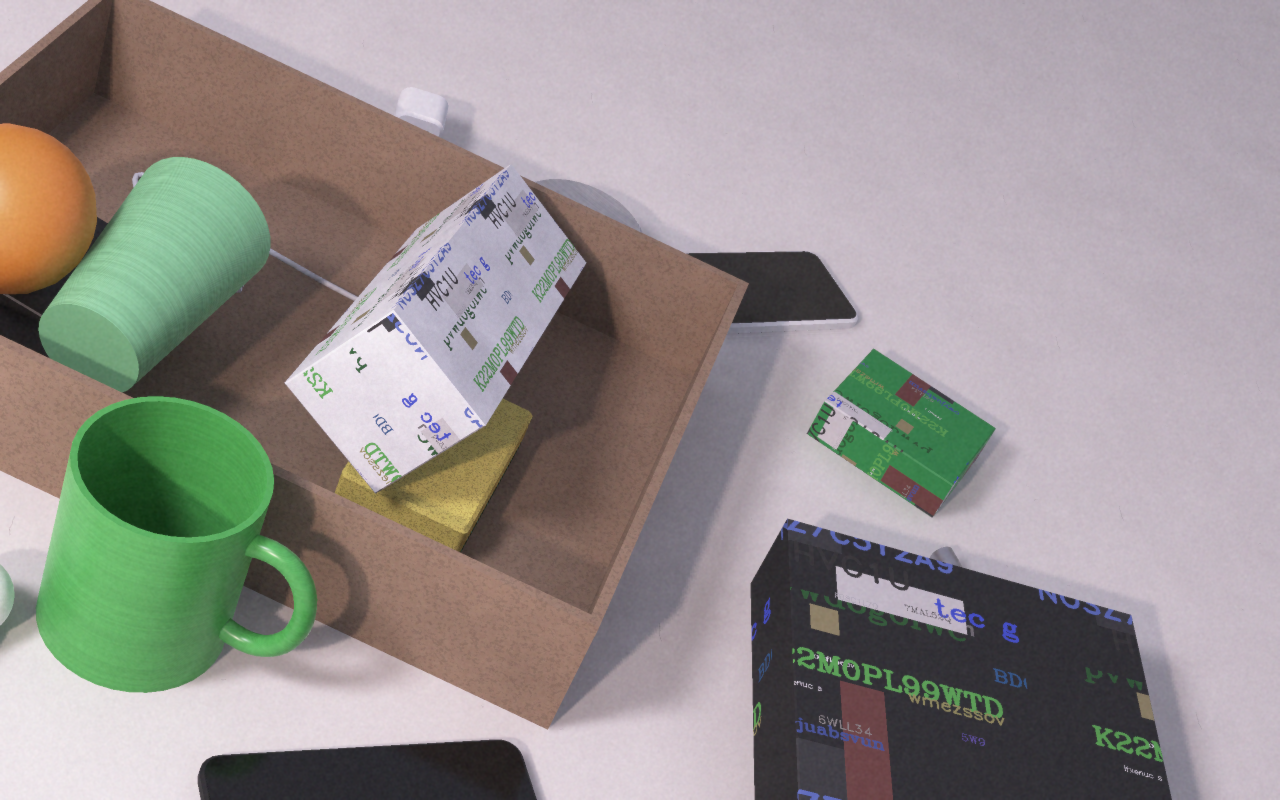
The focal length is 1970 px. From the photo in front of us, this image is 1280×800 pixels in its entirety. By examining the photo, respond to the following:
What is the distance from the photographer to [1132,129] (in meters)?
1.592

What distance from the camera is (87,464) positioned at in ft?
2.792

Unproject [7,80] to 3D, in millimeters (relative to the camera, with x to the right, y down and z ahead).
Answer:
(-328, -166, 1020)

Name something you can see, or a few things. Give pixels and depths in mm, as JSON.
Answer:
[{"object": "mug", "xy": [153, 584], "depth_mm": 815}, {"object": "cup", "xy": [156, 272], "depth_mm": 929}]

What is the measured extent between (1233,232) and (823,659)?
732 mm

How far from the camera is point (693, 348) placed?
1.143m

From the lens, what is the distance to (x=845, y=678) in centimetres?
94.1

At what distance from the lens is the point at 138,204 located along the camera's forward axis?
0.955 m

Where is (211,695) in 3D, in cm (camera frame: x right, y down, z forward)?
(-19.0, 13.1, 87.3)

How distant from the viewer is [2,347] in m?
0.880

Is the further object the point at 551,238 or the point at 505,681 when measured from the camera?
the point at 551,238

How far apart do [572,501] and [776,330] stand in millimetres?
234

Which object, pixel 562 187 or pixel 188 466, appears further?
pixel 562 187

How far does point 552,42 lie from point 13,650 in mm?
671

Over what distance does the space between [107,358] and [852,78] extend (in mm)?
739

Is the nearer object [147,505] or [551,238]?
[147,505]

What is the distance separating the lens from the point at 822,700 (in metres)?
0.925

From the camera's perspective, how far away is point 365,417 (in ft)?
3.041
